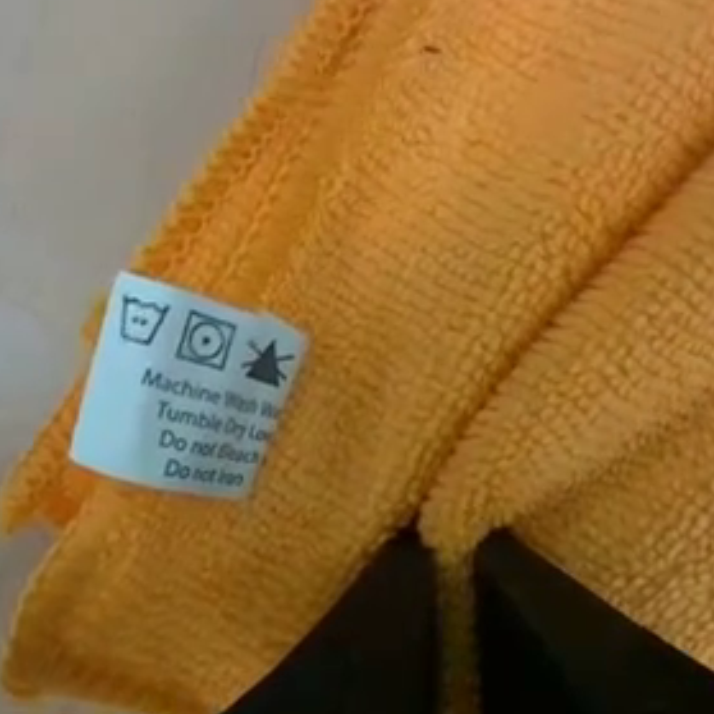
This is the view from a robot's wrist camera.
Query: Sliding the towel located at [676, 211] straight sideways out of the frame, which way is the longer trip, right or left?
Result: Left
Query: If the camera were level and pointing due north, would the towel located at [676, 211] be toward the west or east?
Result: East
